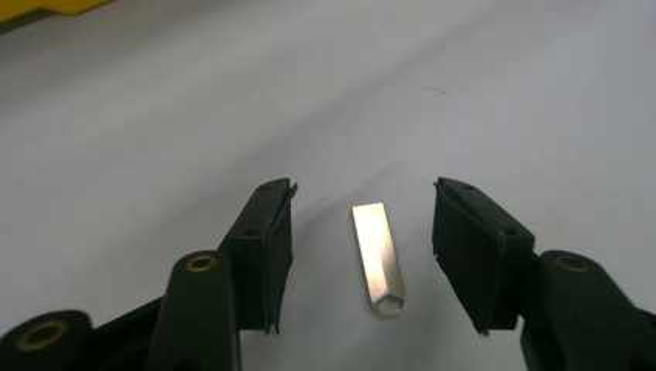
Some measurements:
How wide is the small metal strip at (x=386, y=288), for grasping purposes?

1.1 cm

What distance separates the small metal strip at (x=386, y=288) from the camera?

11.2 cm

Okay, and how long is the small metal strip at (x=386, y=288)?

4.0 cm

